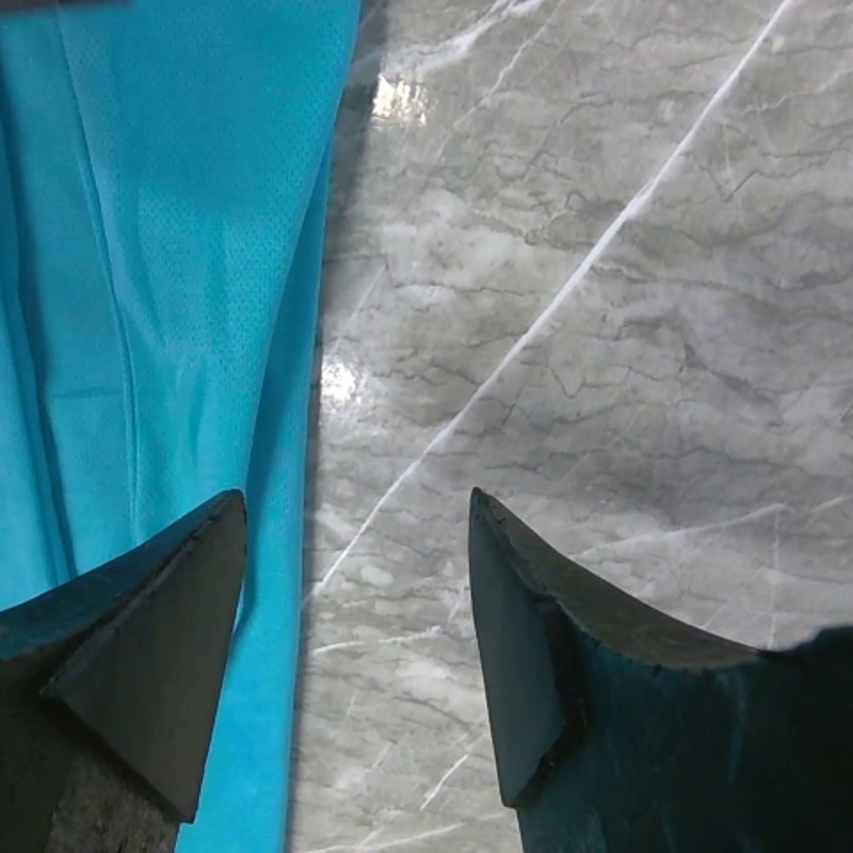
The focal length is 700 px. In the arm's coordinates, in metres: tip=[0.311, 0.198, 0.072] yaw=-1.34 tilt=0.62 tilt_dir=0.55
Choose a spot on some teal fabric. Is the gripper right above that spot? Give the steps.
Teal fabric: at (63, 212)
Going straight down, the gripper lands at: (406, 429)
Gap right in the picture ~ -0.102 m
Gap up in the picture ~ 0.062 m
Picture right, in the arm's axes = (cos(yaw), sin(yaw)) = (cos(-1.34), sin(-1.34)) = (0.229, -0.973)
Picture up, in the arm's axes = (-sin(yaw), cos(yaw)) = (0.973, 0.229)
Move = gap right * picture right + gap up * picture up = -0.102 * (0.229, -0.973) + 0.062 * (0.973, 0.229) = (0.037, 0.113) m
New position = tip + move = (0.311, 0.198) + (0.037, 0.113) = (0.348, 0.311) m
Distance to move = sqrt(0.037**2 + 0.113**2) = 0.119 m
Lined up (within 0.02 m)? 0.119 >= 0.02, so no
